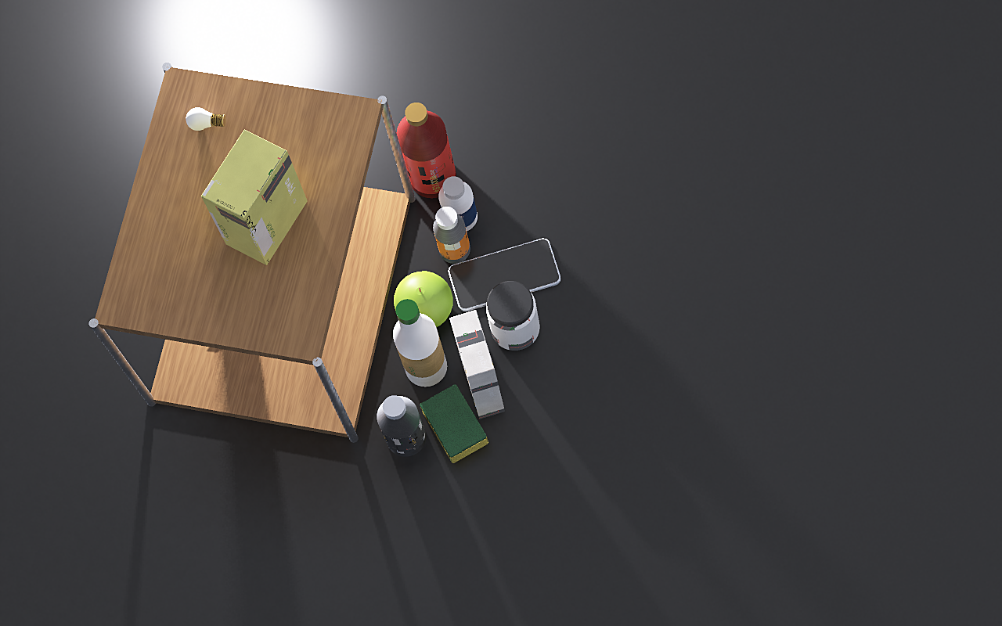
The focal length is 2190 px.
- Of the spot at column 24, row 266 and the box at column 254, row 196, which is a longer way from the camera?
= spot at column 24, row 266
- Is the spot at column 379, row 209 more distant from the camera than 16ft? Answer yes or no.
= No
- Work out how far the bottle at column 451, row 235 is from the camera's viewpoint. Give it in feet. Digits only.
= 10.0
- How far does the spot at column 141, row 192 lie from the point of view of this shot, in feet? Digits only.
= 9.4
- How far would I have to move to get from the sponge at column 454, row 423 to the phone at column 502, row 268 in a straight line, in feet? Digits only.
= 0.8
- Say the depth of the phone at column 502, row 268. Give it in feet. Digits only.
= 10.3
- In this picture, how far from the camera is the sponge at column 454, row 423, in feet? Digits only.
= 9.9
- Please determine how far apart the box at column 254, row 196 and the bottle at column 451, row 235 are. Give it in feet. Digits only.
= 1.5
